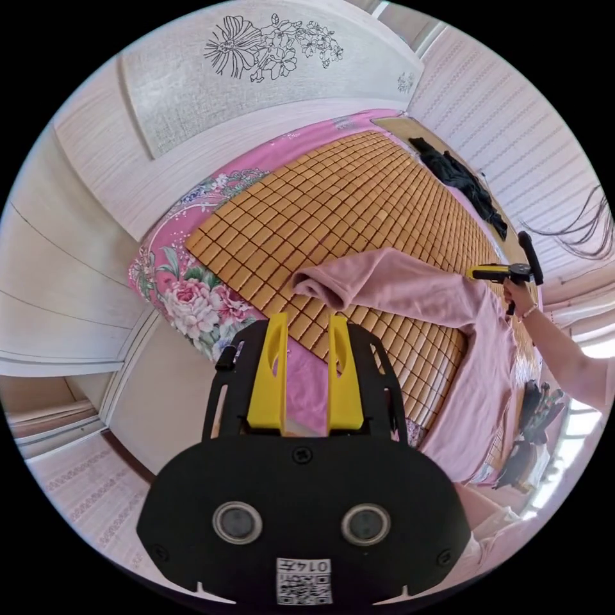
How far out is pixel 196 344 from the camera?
0.23 meters

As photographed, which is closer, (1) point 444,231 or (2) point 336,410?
(2) point 336,410

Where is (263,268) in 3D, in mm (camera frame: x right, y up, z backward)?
(-68, 66, -250)

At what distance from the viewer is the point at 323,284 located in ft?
0.82

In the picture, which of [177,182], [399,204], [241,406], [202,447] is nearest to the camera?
[202,447]

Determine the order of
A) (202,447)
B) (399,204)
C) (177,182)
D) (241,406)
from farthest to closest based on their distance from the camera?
1. (399,204)
2. (177,182)
3. (241,406)
4. (202,447)

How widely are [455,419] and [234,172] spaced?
70.2cm

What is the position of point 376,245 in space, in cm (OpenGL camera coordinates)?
(12.1, 12.6, -30.6)

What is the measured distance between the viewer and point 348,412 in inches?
2.52

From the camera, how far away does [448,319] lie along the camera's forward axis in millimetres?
307

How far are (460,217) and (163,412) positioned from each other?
4.558 feet

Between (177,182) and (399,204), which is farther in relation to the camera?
(399,204)

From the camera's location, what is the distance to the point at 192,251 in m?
0.23

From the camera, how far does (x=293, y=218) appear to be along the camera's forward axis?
277mm

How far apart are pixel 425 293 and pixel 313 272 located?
0.742 feet

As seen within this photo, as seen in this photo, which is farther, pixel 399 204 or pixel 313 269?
pixel 399 204

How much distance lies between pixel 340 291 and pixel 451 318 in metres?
0.27

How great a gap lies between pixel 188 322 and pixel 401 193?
21.44 inches

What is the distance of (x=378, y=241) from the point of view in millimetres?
309

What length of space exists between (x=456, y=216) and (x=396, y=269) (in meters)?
0.44

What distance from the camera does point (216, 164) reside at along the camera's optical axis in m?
0.25

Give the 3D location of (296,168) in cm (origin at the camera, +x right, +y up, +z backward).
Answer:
(-2.9, 30.6, -30.3)

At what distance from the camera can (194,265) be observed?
0.770 feet
